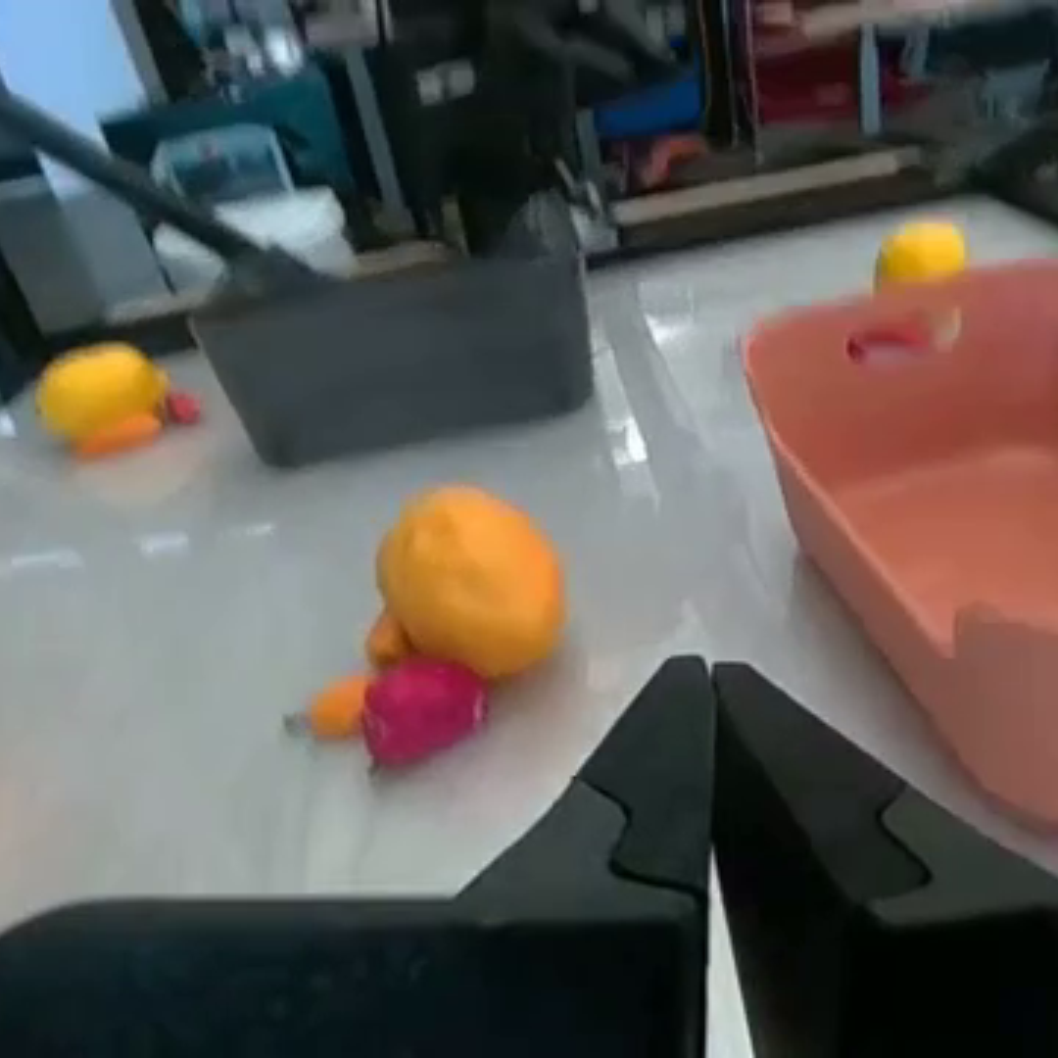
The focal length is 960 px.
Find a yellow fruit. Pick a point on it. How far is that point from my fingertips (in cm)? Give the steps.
Where the fingertips would meet: at (719, 696), depth ≈ 10.9 cm
Yellow fruit: at (468, 577), depth ≈ 30.5 cm
Forward = object depth - fingertip depth = 30.5 - 10.9 = 19.6 cm
Right of the fingertips ≈ -6.1 cm
Down from the fingertips ≈ -0.4 cm
Distance = sqrt(forward^2 + right^2 + down^2) = sqrt(19.6^2 + (-6.1)^2 + (-0.4)^2) = 20.5 cm
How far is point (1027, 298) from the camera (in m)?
0.362
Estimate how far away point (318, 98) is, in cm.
227.9
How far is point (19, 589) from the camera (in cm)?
42.8
